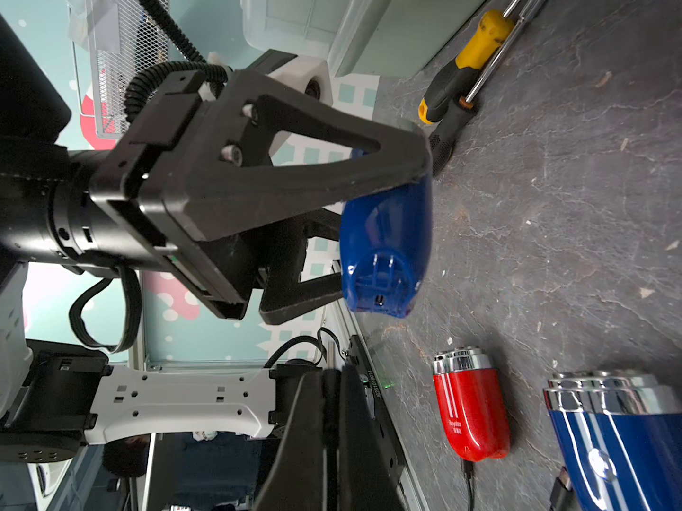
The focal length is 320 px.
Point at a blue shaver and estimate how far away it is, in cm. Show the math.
Location: (385, 224)
Edge pixels: (384, 313), (387, 190)
Apparent size = √((387 − 384)² + (313 − 190)²) = 123 px
True size ≈ 4.1 cm
Distance = focal length × true size ÷ apparent size = 320 × 4.1 ÷ 123 = 10.7 cm
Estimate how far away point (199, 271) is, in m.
0.122
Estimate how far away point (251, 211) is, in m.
0.098
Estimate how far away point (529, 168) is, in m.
0.231
